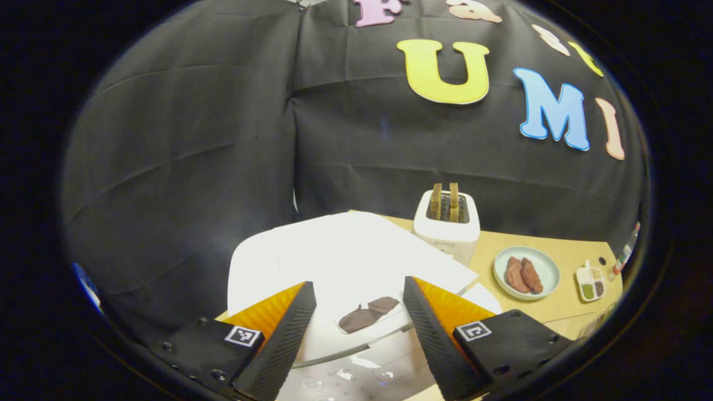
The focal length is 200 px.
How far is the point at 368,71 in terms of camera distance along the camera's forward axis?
2.031ft

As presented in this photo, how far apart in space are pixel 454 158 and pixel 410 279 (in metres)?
0.614

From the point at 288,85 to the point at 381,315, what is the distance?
3.370ft

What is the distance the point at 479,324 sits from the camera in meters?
0.065

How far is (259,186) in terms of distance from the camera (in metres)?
0.795

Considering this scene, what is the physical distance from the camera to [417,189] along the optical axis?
73.0 centimetres

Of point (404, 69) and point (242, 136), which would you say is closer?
point (404, 69)

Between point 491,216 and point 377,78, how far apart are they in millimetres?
738

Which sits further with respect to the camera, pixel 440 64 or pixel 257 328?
pixel 440 64

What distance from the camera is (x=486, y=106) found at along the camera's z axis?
0.490 m

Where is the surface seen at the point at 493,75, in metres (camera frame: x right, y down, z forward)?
(0.475, -0.483, 0.422)

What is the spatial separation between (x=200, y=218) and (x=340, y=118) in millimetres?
721

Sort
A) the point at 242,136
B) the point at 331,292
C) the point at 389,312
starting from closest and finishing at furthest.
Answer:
the point at 389,312 → the point at 331,292 → the point at 242,136

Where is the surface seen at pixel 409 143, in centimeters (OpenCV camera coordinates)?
(19.4, -23.6, 67.3)

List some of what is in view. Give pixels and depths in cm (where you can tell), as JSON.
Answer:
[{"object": "small divided dish", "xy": [590, 283]}, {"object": "wooden table", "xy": [576, 310]}, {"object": "dark panel", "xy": [368, 314], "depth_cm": 13.0}, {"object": "pale plate", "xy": [526, 272]}, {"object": "rice cooker", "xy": [340, 270]}, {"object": "white toaster", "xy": [447, 226], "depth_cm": 34.5}]

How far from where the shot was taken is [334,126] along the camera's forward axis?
77.4 centimetres

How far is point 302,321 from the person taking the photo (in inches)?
4.10

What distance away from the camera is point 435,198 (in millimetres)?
425
